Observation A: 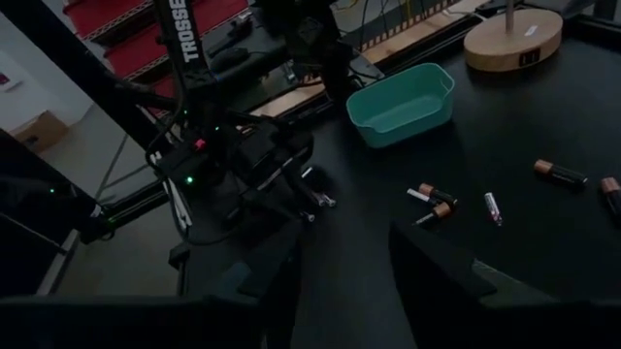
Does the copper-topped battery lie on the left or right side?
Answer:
right
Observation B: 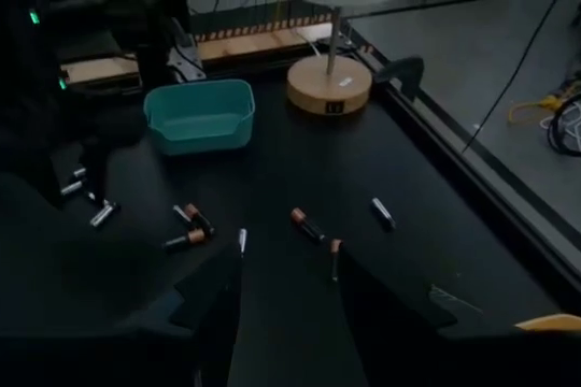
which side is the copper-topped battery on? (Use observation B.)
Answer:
left
